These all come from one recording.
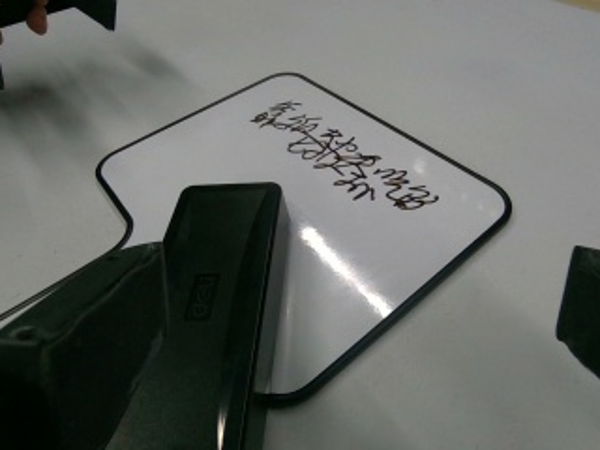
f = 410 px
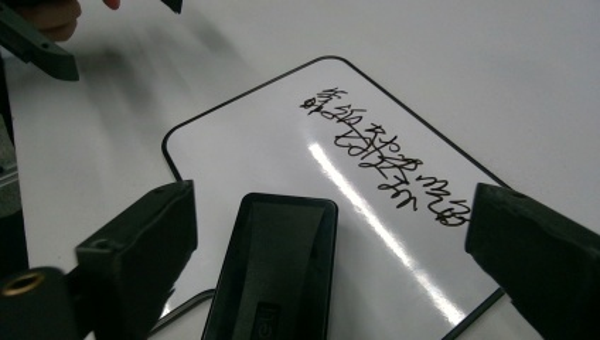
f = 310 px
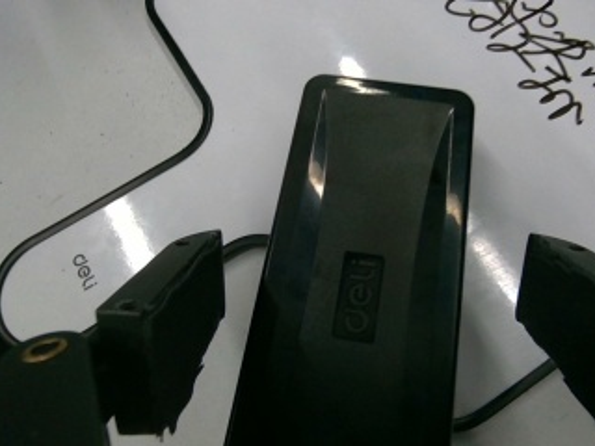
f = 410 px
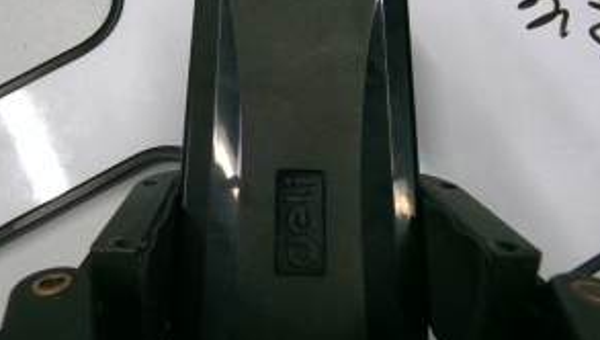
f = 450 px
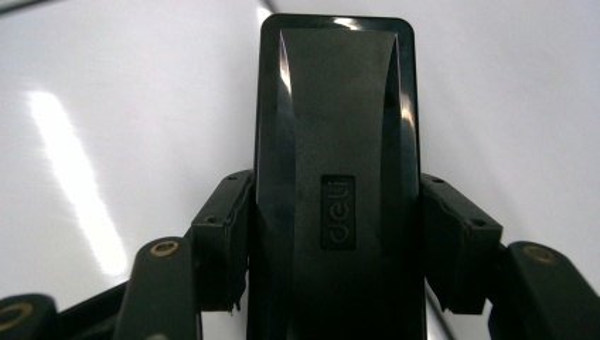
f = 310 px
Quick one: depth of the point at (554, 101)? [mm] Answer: From the viewpoint of this photo, the point at (554, 101) is 153 millimeters away.
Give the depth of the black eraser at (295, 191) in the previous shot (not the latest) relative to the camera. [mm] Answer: By my estimate, the black eraser at (295, 191) in the previous shot (not the latest) is 77 millimeters from the camera.
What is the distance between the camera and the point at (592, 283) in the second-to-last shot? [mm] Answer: The camera depth at the point at (592, 283) in the second-to-last shot is 68 millimeters.
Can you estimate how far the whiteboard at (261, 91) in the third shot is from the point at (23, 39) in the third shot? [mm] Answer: The distance of the point at (23, 39) in the third shot from the whiteboard at (261, 91) in the third shot is about 107 millimeters.
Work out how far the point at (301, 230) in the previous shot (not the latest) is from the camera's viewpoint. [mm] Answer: The distance between the lens and the point at (301, 230) in the previous shot (not the latest) is 76 millimeters.
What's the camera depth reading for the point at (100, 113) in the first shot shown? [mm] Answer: The depth of the point at (100, 113) in the first shot shown is 314 millimeters.
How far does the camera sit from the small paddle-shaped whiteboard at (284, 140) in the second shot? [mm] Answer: The camera depth at the small paddle-shaped whiteboard at (284, 140) in the second shot is 213 millimeters.
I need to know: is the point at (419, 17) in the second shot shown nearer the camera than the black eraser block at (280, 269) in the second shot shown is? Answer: No
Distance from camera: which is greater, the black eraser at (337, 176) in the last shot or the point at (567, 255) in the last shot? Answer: Of the black eraser at (337, 176) in the last shot and the point at (567, 255) in the last shot, the camera is farther from the point at (567, 255) in the last shot.
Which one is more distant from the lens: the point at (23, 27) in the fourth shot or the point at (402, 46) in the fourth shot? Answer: Checking the point at (23, 27) in the fourth shot against the point at (402, 46) in the fourth shot, the farther from the camera turns out to be the point at (23, 27) in the fourth shot.
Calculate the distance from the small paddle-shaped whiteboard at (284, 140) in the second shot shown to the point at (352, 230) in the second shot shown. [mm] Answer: A straight line from the small paddle-shaped whiteboard at (284, 140) in the second shot shown to the point at (352, 230) in the second shot shown would be 78 millimeters long.
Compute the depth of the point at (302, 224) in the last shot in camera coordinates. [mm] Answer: Seen from the camera, the point at (302, 224) in the last shot lies at a depth of 75 millimeters.
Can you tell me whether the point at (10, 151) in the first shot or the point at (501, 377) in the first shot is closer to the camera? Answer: Looking at the point at (10, 151) in the first shot and the point at (501, 377) in the first shot, what sits nearer the lens is the point at (501, 377) in the first shot.
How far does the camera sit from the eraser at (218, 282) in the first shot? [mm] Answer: The range from the camera to the eraser at (218, 282) in the first shot is 159 millimeters.
